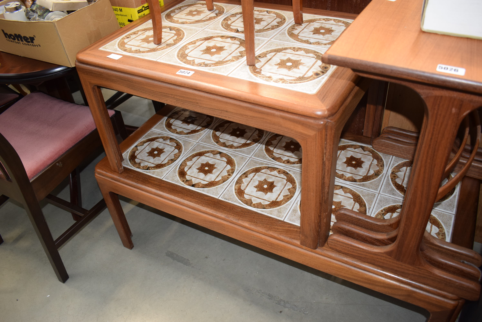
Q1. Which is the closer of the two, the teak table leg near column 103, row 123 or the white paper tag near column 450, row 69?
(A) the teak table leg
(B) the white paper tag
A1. (B) the white paper tag

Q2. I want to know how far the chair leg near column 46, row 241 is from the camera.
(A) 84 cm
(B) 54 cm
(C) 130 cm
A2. (C) 130 cm

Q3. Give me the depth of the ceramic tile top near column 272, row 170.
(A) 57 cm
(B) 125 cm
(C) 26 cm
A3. (B) 125 cm

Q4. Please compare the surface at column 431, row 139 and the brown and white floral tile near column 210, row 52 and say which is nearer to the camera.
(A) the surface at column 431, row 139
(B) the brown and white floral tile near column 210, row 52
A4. (A) the surface at column 431, row 139

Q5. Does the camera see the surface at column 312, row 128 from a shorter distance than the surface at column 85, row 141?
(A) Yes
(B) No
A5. (A) Yes

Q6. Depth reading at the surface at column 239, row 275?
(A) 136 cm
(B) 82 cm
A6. (A) 136 cm

